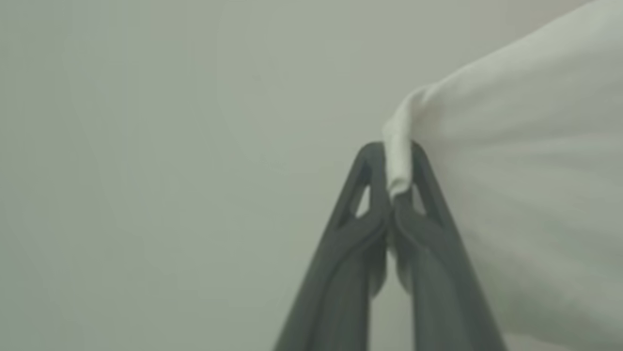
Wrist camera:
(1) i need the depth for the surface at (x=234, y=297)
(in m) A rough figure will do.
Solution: Roughly 0.37m.
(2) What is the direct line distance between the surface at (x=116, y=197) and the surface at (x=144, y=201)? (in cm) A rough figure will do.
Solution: Roughly 2cm in a straight line.
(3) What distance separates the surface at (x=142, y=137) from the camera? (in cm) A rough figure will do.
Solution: That's 36cm.
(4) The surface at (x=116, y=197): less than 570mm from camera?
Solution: yep
